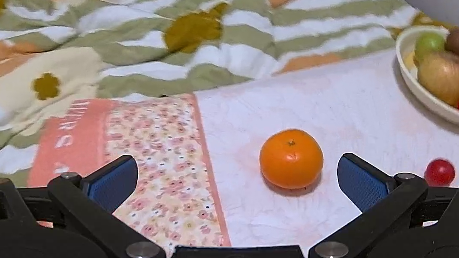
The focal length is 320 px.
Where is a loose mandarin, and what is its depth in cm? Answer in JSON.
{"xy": [291, 157], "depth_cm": 26.9}
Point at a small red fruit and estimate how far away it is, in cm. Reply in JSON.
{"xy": [439, 171], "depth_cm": 26.7}
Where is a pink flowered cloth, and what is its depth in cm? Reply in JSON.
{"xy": [161, 151], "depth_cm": 32.0}
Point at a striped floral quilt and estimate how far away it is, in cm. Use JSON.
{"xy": [153, 26], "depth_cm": 78.7}
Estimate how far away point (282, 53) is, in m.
0.734
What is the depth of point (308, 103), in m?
0.368
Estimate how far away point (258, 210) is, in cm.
27.2
